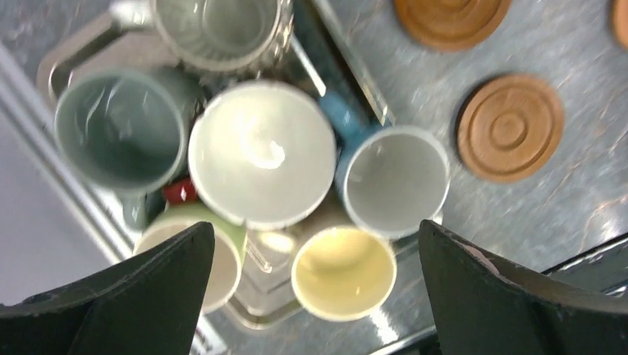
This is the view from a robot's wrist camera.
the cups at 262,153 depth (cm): 32
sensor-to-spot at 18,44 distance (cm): 31
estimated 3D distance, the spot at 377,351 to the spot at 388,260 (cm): 19
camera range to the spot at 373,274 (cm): 33
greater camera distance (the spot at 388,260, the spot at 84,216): spot at 84,216
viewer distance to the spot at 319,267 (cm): 36
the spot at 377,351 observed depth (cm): 43
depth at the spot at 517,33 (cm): 33
